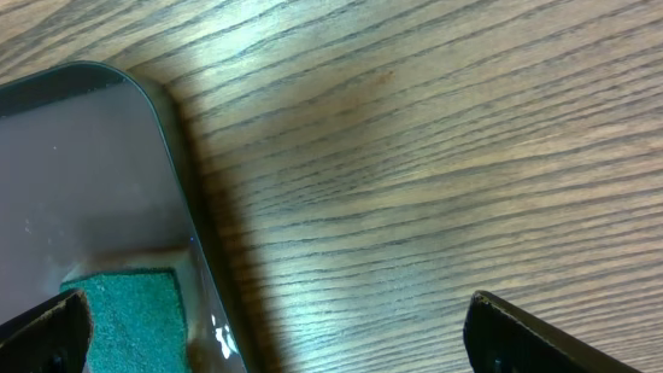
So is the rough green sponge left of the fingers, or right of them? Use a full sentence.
The side of the gripper that the rough green sponge is on is the left.
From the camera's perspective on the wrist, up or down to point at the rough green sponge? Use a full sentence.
Aiming the end effector at the rough green sponge requires, in the camera image, a move down.
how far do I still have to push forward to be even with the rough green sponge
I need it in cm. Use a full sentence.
The gripper's remaining advance to be level with the rough green sponge is 5.0 cm.
